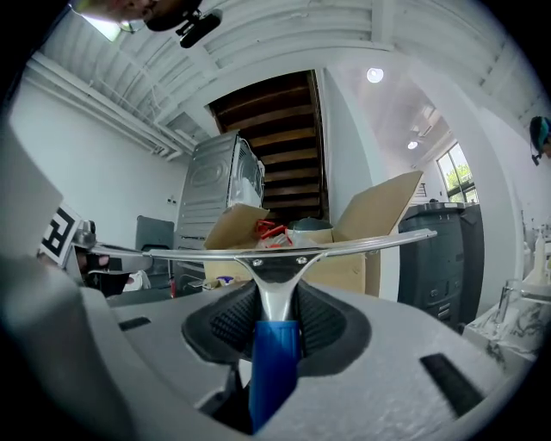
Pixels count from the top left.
the point at [353, 259] camera range: 26.3 centimeters
depth of the point at [232, 298]: 6.9 centimeters
closest between the point at [179, 247] and the point at [352, 108]: The point at [352, 108]
